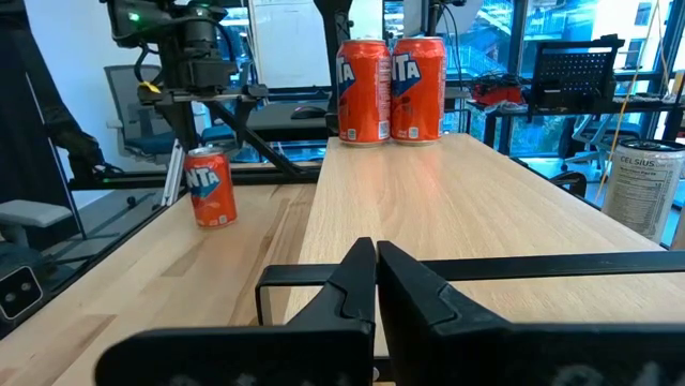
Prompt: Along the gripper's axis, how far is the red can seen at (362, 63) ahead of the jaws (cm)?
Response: 32.1 centimetres in the pointing direction.

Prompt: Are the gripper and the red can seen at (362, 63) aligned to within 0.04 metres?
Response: no

